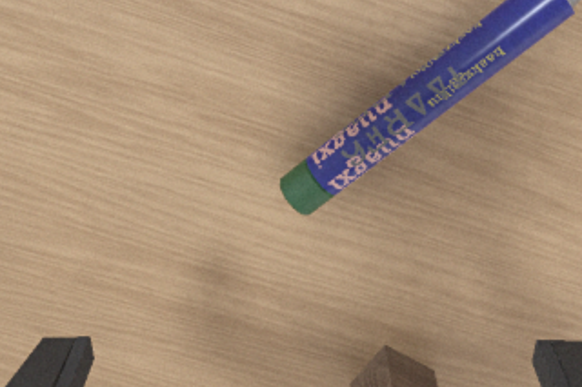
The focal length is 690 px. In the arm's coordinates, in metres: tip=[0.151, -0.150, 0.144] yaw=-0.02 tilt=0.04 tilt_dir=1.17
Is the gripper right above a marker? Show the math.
Marker: pixel (444, 80)
Where the gripper would land: (306, 74)
Offset right in the picture ≈ 0.045 m
Offset up in the picture ≈ 0.004 m
Picture right, in the arm's axes = (cos(yaw), sin(yaw)) = (cos(-0.02), sin(-0.02)) = (1.000, -0.020)
Picture up, in the arm's axes = (-sin(yaw), cos(yaw)) = (0.020, 1.000)
Move = offset right × picture right + offset up × picture up = 0.045 × (1.000, -0.020) + 0.004 × (0.020, 1.000) = (0.045, 0.003) m
Target = tip + move = (0.151, -0.150) + (0.045, 0.003) = (0.196, -0.147) m
Length of the move = √(0.045² + 0.003²) = 0.045 m
Lined up (within 0.02 m)? 0.045 ≥ 0.02, so no
